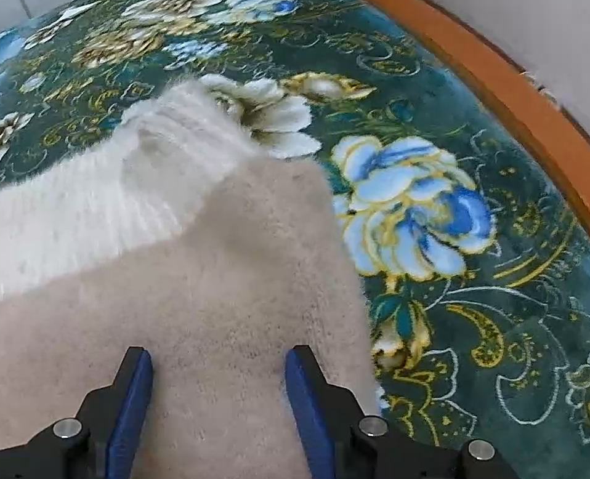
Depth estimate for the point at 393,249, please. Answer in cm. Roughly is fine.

35 cm.

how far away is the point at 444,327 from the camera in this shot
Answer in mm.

302 mm.

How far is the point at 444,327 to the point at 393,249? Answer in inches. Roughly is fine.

3 in.

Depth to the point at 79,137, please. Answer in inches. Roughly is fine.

19 in.

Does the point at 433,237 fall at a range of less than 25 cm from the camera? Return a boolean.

False

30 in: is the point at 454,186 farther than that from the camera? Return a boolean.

False

